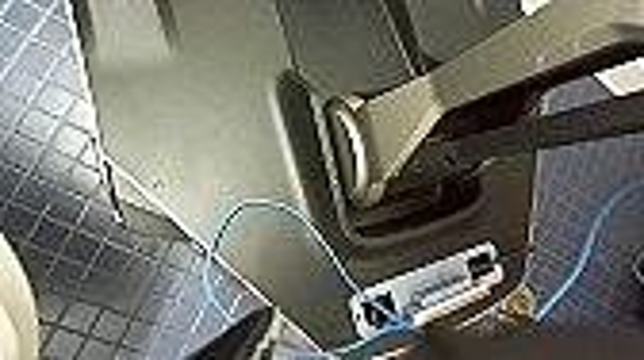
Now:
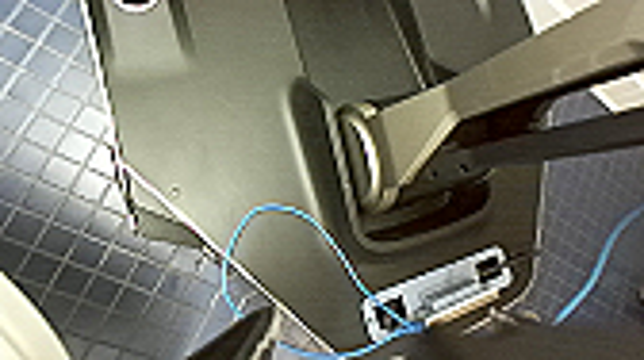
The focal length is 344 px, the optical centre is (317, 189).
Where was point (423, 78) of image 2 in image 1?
[415, 71]
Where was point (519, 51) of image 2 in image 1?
[504, 38]
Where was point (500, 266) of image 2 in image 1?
[492, 262]
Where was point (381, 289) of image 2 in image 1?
[369, 285]
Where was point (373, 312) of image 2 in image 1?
[362, 308]
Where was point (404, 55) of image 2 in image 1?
[396, 48]
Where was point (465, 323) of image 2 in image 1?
[457, 319]
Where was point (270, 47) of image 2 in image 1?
[258, 39]
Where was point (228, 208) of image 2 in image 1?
[213, 203]
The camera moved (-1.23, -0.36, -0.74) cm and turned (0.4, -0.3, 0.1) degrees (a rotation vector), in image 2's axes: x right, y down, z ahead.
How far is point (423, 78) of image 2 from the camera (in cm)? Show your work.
Match in image 1: (415, 71)
Lens distortion: small
With the camera's turn undone = (415, 71) rotated by (-0.4, 0.3, -0.1) degrees = (417, 73)
Shift in x = 417 - 423 = -6 px, too small to triangulate
Estimated depth: about 51.4 cm
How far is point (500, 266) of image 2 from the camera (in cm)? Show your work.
Match in image 1: (492, 262)
Lens distortion: small
With the camera's turn undone = (492, 262) rotated by (-0.4, 0.3, -0.1) degrees = (495, 264)
Shift in x = 495 - 500 = -5 px, too small to triangulate
Estimated depth: about 46.1 cm
